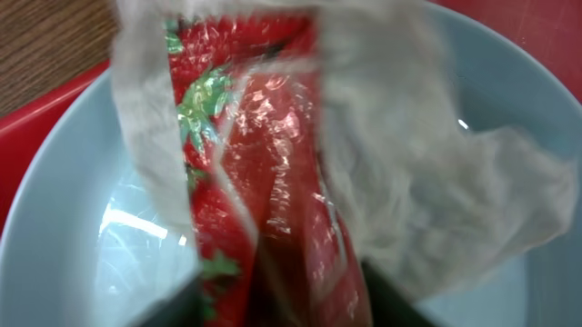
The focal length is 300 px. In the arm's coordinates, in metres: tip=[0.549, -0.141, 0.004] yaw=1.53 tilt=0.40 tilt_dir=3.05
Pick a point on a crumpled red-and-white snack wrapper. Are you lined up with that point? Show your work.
Crumpled red-and-white snack wrapper: at (273, 182)
Spot straight below the gripper: (288, 269)
Gap right in the image ~ -0.004 m
Gap up in the image ~ 0.031 m
Image right, in the arm's axes = (cos(yaw), sin(yaw)) = (cos(1.53), sin(1.53)) = (0.041, 0.999)
Image up, in the arm's axes = (-sin(yaw), cos(yaw)) = (-0.999, 0.041)
Move = gap right * image right + gap up * image up = -0.004 * (0.041, 0.999) + 0.031 * (-0.999, 0.041) = (-0.031, -0.003) m
Goal = tip + move = (0.549, -0.141) + (-0.031, -0.003) = (0.518, -0.144) m
Length of the move = sqrt((-0.031)**2 + (-0.003)**2) = 0.031 m
Lined up (within 0.02 m)? 0.031 >= 0.02, so no
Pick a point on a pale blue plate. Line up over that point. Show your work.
Pale blue plate: at (64, 245)
Spot straight below the gripper: (288, 269)
Gap right in the image ~ -0.068 m
Gap up in the image ~ 0.008 m
Image right, in the arm's axes = (cos(yaw), sin(yaw)) = (cos(1.53), sin(1.53)) = (0.041, 0.999)
Image up, in the arm's axes = (-sin(yaw), cos(yaw)) = (-0.999, 0.041)
Move = gap right * image right + gap up * image up = -0.068 * (0.041, 0.999) + 0.008 * (-0.999, 0.041) = (-0.011, -0.068) m
Goal = tip + move = (0.549, -0.141) + (-0.011, -0.068) = (0.538, -0.209) m
Length of the move = sqrt((-0.011)**2 + (-0.068)**2) = 0.069 m
Lined up before moving (within 0.02 m)? 0.069 >= 0.02, so no
